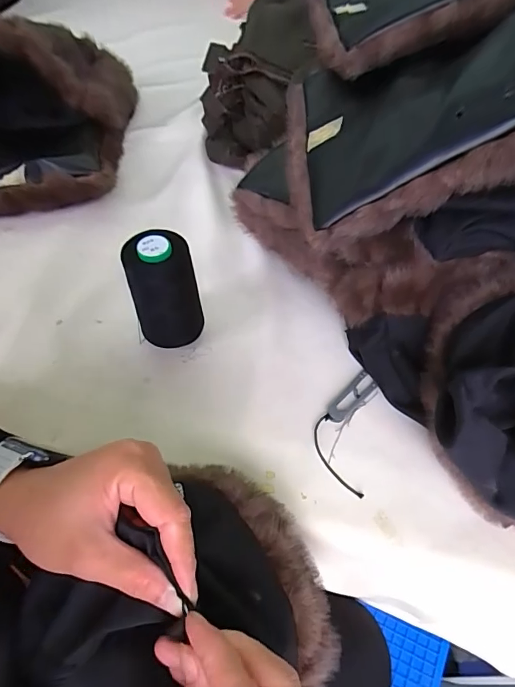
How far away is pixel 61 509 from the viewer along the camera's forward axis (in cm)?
21.8

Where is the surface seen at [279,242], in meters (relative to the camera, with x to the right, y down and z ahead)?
(0.025, -0.105, 0.480)

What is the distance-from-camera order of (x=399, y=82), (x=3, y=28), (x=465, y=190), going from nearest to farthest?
(x=465, y=190)
(x=399, y=82)
(x=3, y=28)

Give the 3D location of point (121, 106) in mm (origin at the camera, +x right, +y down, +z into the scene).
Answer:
(-197, -343, 687)

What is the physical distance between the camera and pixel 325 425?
0.406 meters

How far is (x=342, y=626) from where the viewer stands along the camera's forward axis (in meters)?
0.431

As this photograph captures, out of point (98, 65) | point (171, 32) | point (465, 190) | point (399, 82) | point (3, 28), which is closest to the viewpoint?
point (465, 190)

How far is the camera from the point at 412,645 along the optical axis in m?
0.793

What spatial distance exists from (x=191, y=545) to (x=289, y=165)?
0.324 m

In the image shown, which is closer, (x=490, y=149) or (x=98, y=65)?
(x=490, y=149)

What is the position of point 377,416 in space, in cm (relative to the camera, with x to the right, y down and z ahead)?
(11.8, 7.3, 41.7)

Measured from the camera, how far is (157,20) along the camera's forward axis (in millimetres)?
1037

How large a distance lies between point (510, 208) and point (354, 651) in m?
0.442

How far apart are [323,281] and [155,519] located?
1.011 feet

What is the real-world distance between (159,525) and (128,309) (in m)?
0.310

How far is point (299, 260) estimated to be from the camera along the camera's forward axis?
0.470 m

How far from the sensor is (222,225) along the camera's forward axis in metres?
0.599

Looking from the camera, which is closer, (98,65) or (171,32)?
(98,65)

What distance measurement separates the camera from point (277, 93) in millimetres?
616

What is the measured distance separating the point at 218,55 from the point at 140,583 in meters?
0.621

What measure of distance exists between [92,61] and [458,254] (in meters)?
0.643

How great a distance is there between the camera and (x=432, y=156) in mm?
312

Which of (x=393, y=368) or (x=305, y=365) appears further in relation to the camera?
(x=305, y=365)
